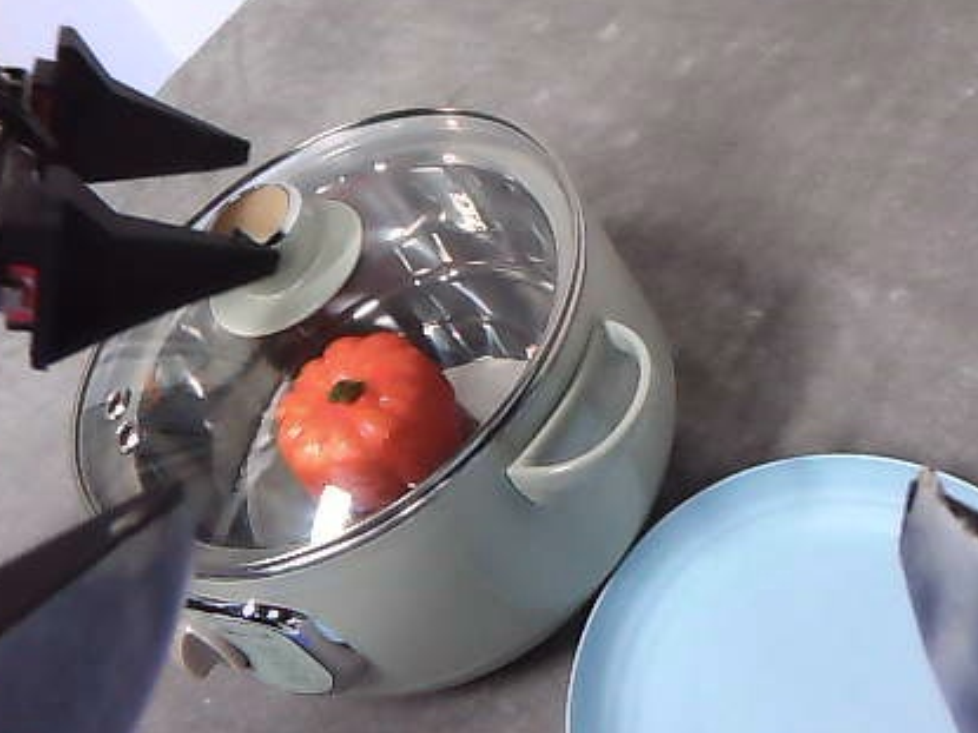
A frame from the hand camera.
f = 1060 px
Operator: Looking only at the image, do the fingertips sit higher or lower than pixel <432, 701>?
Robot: higher
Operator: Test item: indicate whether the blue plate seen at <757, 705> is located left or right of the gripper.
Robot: right
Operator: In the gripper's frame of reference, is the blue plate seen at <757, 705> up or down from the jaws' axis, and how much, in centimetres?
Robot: down: 22.1 centimetres
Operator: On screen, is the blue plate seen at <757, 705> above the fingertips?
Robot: no
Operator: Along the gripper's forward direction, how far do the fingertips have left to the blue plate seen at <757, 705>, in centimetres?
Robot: 21.1 centimetres
